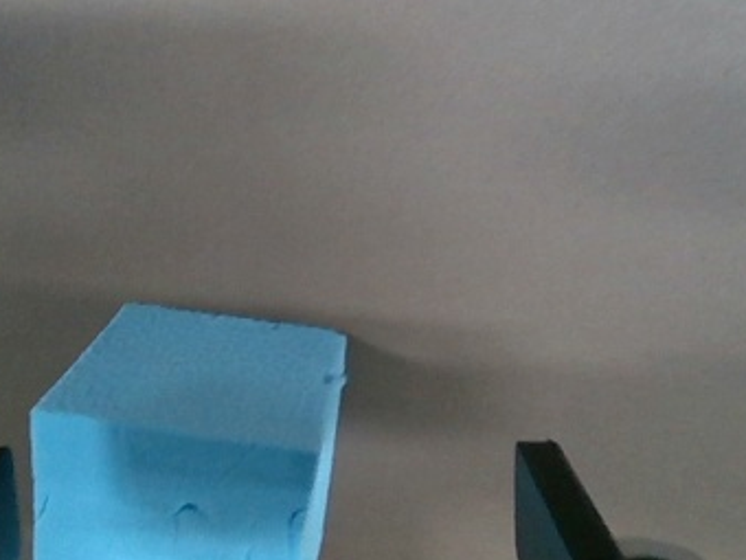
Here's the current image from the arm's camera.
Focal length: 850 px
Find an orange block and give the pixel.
Can't see any orange block.
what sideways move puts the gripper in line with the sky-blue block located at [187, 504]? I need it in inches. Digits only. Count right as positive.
-0.6
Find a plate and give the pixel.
Not in the image.
